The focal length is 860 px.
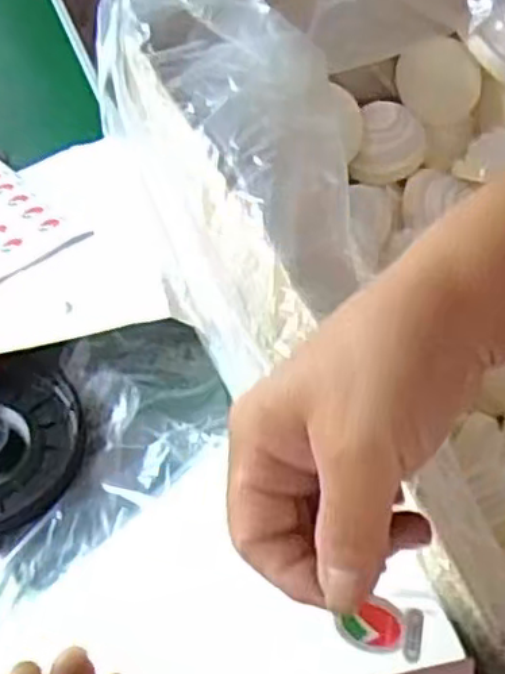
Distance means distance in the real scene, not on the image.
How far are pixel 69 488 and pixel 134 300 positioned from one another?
14.3 centimetres

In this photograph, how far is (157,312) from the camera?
0.629 meters

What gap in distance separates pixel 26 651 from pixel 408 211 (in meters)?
0.590

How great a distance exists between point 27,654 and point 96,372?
8.02 inches

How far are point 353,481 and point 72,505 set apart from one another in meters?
0.344

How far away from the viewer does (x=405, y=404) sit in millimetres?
255

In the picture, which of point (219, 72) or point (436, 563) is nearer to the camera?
point (436, 563)

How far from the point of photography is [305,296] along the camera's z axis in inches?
20.65

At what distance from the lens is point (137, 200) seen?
2.214 ft

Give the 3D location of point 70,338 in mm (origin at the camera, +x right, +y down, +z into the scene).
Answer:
(-128, 1, 609)

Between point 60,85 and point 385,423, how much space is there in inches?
26.23

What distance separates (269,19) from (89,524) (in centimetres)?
41.5

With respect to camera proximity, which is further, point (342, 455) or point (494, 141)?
point (494, 141)

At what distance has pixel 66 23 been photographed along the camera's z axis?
894 millimetres

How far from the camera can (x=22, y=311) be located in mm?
617

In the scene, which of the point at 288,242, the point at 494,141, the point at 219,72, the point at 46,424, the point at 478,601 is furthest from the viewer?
the point at 494,141

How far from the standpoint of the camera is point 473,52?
836 mm

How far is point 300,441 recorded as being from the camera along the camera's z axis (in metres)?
0.272

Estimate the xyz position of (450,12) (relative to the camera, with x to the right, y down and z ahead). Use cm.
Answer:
(18.1, -29.7, 79.7)

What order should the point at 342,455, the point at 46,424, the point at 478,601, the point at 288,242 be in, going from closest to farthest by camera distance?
the point at 342,455 → the point at 478,601 → the point at 288,242 → the point at 46,424

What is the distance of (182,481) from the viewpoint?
570 millimetres

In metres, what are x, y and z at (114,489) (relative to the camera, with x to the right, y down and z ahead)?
(-0.091, 0.100, 0.563)

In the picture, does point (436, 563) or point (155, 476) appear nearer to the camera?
point (436, 563)
